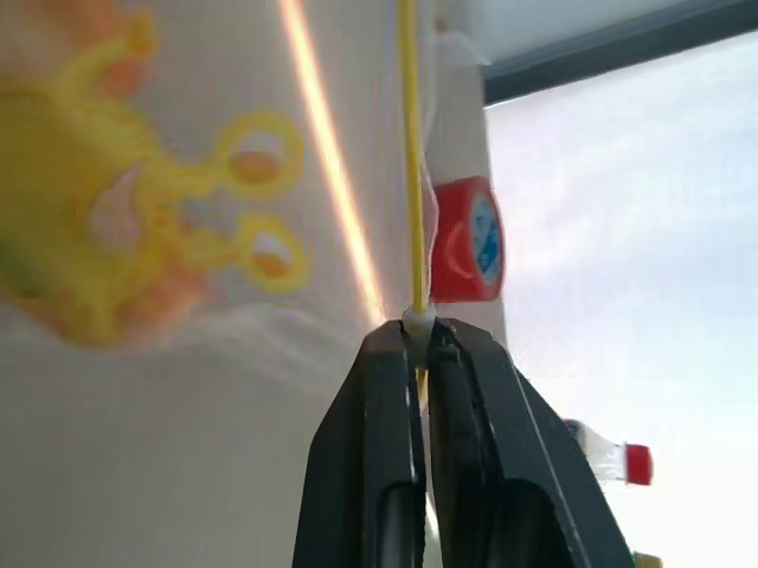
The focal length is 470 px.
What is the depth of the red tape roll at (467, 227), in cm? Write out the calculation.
Actual size ≈ 10.7 cm
Edge pixels: (467, 179), (467, 301)
Size in the image = 301 - 179 = 122 px
Distance from the camera = focal length × actual size / size in the image = 470 × 10.7 / 122 = 41.2 cm
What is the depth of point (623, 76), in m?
0.735
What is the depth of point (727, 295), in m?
0.638
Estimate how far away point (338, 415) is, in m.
0.070
